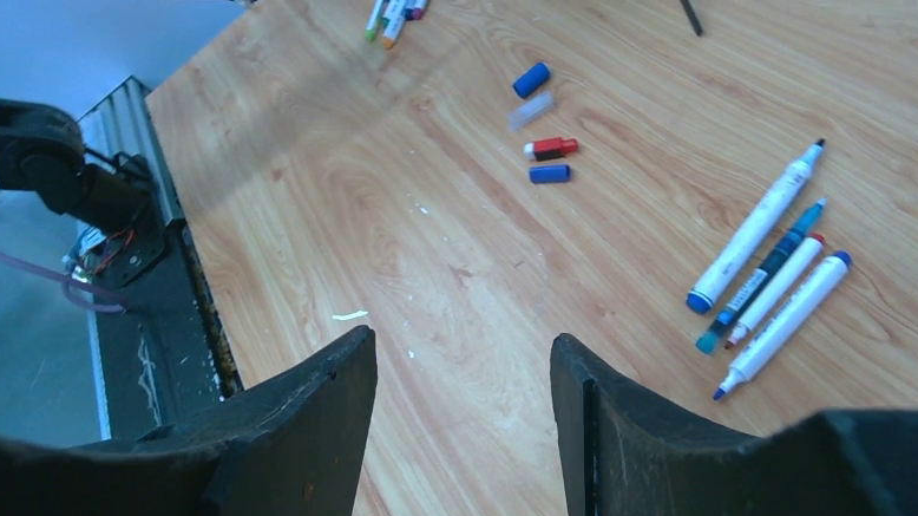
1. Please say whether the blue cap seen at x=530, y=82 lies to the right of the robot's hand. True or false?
true
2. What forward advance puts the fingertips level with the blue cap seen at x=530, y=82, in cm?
around 32.3 centimeters
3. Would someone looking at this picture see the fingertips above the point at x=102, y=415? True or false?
true
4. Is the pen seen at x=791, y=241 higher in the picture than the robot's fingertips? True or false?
true
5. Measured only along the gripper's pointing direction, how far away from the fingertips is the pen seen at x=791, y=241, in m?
around 0.128 meters
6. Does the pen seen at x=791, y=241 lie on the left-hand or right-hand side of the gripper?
right
